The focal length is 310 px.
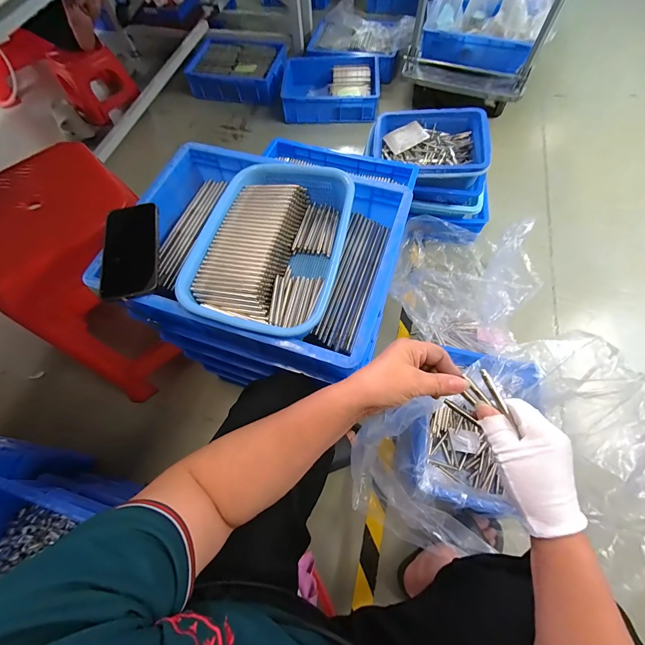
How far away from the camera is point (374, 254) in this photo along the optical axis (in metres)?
0.510

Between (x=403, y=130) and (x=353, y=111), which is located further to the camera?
(x=353, y=111)

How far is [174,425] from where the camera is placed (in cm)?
84.3

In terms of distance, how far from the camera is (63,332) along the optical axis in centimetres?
62.4

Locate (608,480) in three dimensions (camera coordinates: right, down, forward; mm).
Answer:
(486, 268, 529)

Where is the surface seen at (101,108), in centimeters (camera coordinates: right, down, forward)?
(-97.1, -94.1, 136.8)

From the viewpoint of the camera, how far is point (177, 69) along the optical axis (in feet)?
4.569

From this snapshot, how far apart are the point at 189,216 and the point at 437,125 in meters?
0.782

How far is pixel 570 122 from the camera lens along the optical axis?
1254 millimetres

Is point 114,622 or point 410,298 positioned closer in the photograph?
point 114,622

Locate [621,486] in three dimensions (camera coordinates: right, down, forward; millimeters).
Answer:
(499, 274, 520)

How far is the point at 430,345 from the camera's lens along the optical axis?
1.099ft

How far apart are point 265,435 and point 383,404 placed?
12.7 cm

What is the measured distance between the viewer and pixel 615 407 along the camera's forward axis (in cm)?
60.4

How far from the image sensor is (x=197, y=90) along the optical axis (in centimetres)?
143.7

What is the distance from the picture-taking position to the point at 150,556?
0.215m

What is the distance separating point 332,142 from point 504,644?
1568mm

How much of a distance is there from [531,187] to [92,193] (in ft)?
4.392

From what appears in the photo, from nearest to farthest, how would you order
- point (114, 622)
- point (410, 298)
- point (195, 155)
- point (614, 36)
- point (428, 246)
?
point (114, 622) → point (195, 155) → point (410, 298) → point (428, 246) → point (614, 36)

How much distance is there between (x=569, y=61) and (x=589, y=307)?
1.352 m

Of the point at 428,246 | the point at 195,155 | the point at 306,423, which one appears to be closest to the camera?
the point at 306,423

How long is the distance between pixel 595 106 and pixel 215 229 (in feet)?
5.689

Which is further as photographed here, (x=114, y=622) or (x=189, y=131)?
(x=189, y=131)
